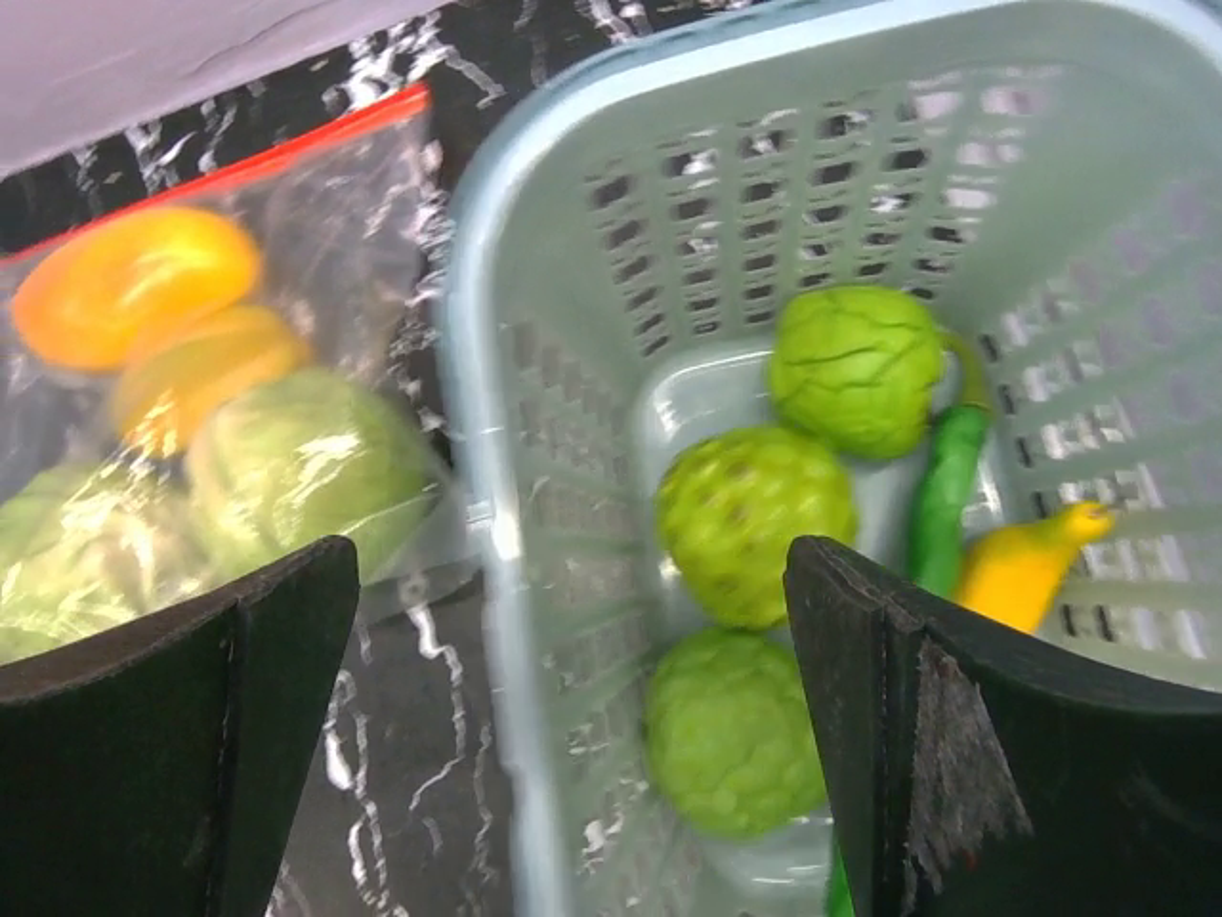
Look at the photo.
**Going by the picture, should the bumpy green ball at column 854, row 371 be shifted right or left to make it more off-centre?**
Right.

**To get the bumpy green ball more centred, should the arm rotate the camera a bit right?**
Yes.

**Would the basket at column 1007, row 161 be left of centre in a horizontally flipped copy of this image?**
Yes.

